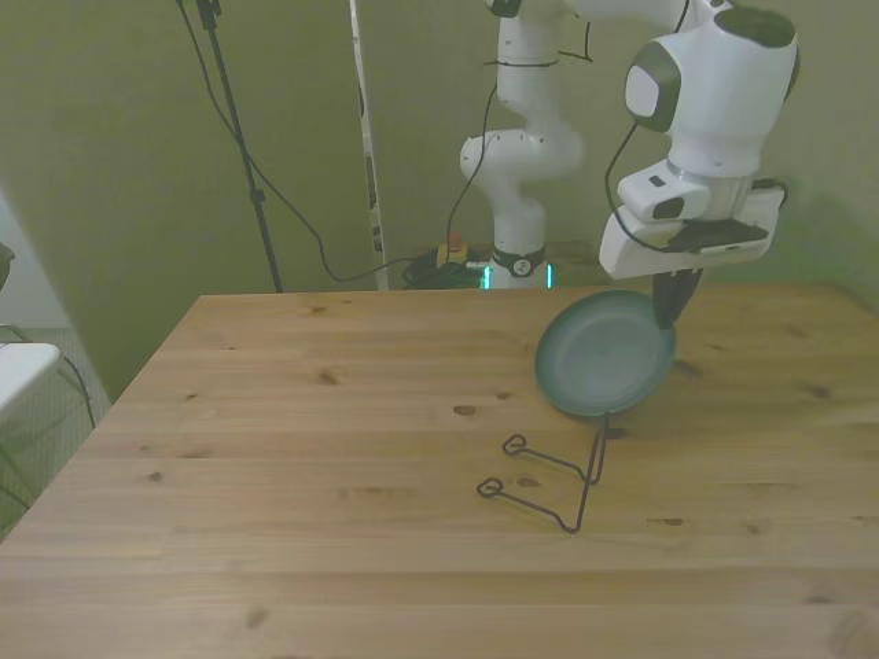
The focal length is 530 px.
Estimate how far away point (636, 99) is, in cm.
56.6
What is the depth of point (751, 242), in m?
0.605
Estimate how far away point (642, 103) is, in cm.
55.5
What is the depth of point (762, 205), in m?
0.575
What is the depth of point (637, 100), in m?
0.563
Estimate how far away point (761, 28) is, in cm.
44.9
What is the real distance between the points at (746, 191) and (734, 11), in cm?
16.2
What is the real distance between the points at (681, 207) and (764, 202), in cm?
11.3
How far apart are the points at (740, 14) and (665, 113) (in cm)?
9.7
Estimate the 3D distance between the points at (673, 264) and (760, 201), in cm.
10.7
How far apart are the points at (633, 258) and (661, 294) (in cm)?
9.1
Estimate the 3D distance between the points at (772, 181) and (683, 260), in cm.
11.9
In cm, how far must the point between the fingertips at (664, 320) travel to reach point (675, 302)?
3.7
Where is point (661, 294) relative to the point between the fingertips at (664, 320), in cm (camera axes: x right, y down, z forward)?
-1.9, -3.1, -3.7
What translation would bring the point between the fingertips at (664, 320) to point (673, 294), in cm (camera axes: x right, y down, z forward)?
-0.6, -3.1, -4.2
